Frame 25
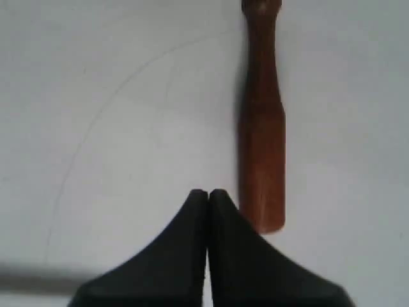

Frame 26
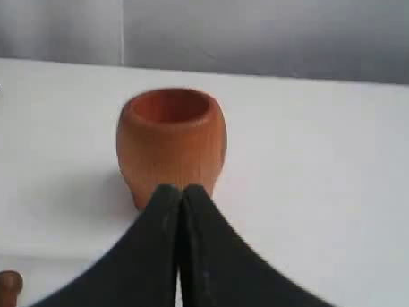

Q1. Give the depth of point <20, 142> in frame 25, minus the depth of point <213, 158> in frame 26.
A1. -20.1 cm

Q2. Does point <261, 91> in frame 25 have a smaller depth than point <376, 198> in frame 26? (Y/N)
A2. Y

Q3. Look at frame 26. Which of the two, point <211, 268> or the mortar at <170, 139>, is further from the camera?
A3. The mortar at <170, 139>

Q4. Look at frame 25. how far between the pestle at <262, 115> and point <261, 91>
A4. Approx. 1.5 cm

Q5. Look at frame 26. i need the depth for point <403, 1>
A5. Approx. 75.9 cm

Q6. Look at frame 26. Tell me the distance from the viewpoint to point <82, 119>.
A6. Approx. 59.2 cm

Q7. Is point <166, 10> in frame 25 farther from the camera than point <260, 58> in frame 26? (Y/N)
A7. N

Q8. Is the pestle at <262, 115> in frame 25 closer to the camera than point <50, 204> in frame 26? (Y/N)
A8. Y

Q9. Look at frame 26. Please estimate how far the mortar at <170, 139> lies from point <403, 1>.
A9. Approx. 59.0 cm

